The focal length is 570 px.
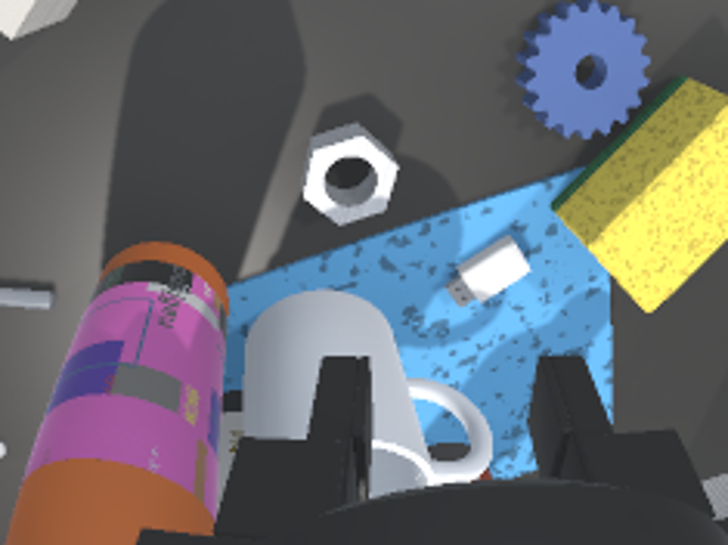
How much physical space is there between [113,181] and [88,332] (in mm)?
66

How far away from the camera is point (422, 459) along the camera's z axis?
0.616 ft

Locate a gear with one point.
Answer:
(559, 66)

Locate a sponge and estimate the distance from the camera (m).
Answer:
(667,190), 0.199 m

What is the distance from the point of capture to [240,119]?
0.207m

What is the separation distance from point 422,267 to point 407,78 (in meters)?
0.085

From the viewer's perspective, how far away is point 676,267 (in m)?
0.220

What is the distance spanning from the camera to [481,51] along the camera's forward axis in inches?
8.07

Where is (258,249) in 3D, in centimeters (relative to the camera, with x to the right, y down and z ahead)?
(-4.5, -1.0, 23.8)

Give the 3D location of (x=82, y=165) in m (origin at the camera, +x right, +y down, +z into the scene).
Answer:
(-0.113, -0.042, 0.206)

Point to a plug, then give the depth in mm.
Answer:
[487,270], 246 mm

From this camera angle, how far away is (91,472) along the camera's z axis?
12.6 cm

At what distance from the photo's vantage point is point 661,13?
0.202 meters

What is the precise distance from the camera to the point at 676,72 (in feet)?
0.713

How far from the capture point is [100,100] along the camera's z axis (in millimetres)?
194

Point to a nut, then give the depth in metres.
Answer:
(360, 193), 0.222 metres

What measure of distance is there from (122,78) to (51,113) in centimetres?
3.3

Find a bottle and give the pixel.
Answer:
(97,500)

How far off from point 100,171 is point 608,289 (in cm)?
24.6

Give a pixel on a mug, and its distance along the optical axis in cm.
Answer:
[351, 329], 22.9 cm
